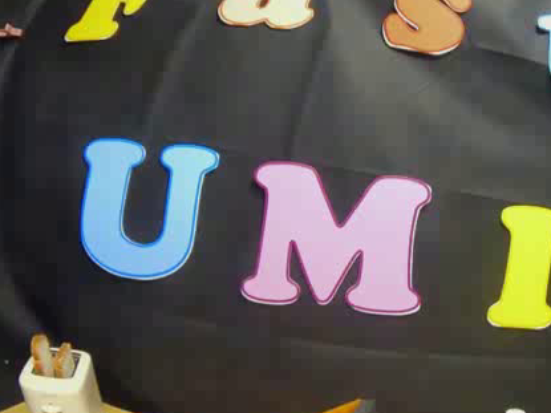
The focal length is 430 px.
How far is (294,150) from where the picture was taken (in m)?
0.892

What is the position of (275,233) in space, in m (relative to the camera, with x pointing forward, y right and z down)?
(0.866, -0.001, 0.058)

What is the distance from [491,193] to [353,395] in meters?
0.563

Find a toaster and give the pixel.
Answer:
[64,401]

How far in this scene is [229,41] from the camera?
3.155 feet

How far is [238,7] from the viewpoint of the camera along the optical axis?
0.980 metres

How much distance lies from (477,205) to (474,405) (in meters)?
0.494

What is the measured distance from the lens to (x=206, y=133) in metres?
0.924

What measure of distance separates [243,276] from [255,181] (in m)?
0.214

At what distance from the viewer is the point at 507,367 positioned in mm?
753

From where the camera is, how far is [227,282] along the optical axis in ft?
2.829

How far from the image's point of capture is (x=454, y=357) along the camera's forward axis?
77.1 centimetres

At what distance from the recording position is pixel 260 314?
84.2cm

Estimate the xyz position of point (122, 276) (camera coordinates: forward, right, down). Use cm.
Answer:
(89.7, -34.9, 15.6)

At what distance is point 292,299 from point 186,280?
225mm

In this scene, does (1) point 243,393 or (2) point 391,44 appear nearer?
(1) point 243,393
